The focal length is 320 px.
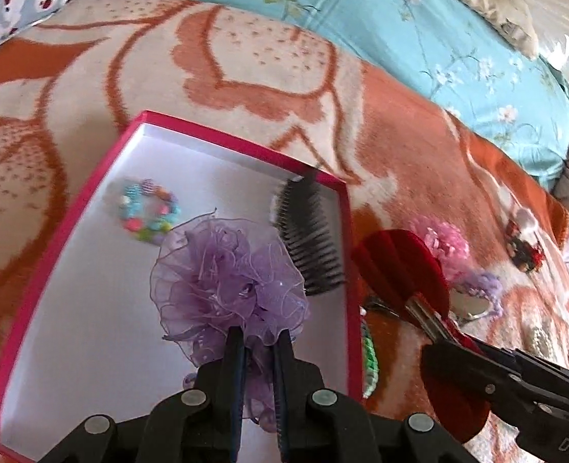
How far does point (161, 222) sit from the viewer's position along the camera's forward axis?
0.723ft

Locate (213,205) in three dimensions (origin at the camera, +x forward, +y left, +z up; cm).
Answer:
(25.7, 5.9, 2.2)

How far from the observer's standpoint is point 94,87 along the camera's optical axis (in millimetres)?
287

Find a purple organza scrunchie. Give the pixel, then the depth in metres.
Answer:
[229,283], 0.117 metres

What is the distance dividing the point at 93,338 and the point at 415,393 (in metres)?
0.242

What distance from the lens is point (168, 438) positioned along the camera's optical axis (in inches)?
2.28

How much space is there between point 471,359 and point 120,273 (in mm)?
212

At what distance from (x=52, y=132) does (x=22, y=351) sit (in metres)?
0.212

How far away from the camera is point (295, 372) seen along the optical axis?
0.290ft

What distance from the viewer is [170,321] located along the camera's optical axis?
0.366ft

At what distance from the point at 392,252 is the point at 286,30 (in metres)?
0.419

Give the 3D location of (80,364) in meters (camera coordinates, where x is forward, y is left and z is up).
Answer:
(0.142, 0.116, -0.075)

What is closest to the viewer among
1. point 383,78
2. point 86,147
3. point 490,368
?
point 490,368

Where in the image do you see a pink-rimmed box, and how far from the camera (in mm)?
(37, 273), 138 mm

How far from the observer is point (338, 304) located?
0.782ft

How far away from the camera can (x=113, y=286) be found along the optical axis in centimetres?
18.0

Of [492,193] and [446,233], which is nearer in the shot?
[446,233]

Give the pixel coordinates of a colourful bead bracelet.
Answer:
[148, 212]

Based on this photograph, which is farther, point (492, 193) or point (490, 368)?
point (492, 193)

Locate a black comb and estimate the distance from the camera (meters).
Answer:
(309, 232), 0.255 meters

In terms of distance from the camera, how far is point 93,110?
0.887 feet
